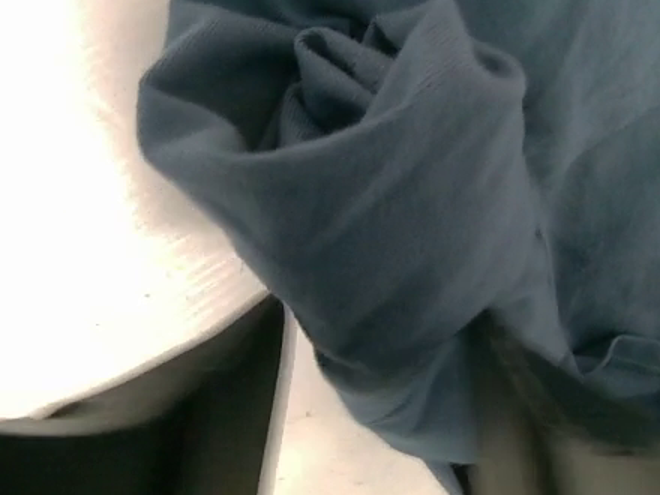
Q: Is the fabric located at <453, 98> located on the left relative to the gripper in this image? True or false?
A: False
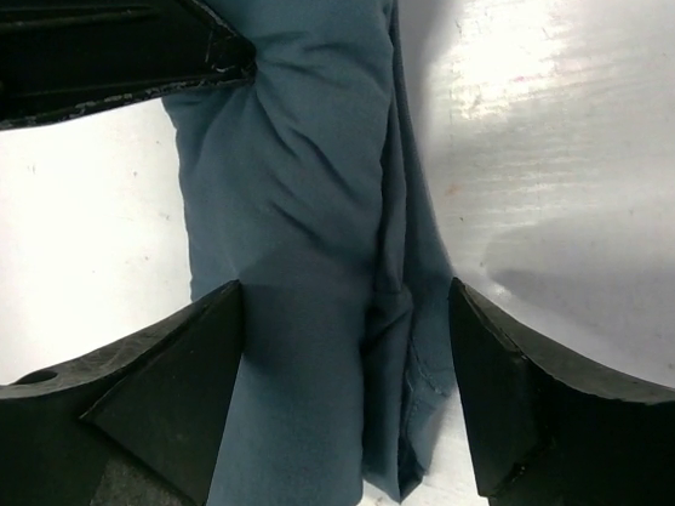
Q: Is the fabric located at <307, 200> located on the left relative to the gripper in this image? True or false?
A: True
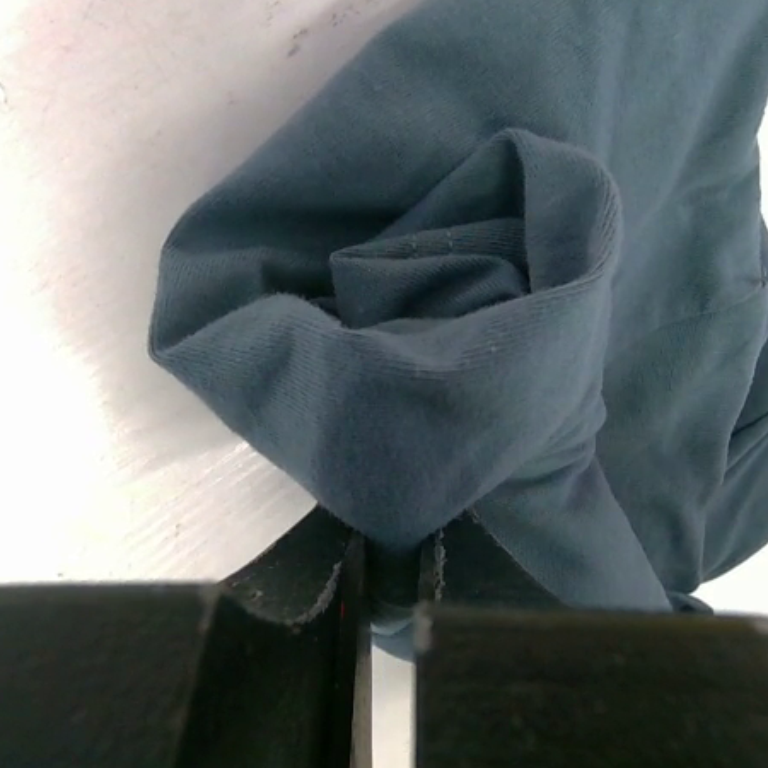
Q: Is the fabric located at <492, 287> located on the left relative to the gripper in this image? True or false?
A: False
